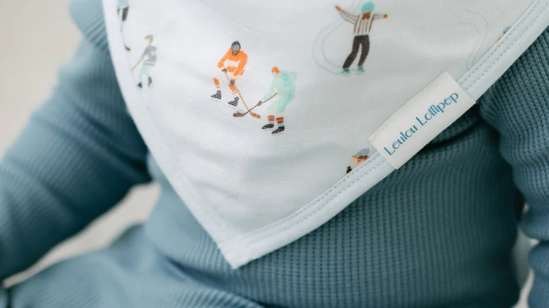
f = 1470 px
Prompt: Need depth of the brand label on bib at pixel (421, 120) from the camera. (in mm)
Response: 679 millimetres

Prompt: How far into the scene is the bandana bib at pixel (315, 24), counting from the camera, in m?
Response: 0.674 metres

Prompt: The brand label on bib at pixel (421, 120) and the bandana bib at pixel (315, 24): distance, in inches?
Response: 2.6 inches

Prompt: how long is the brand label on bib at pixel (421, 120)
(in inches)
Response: 1.9 inches

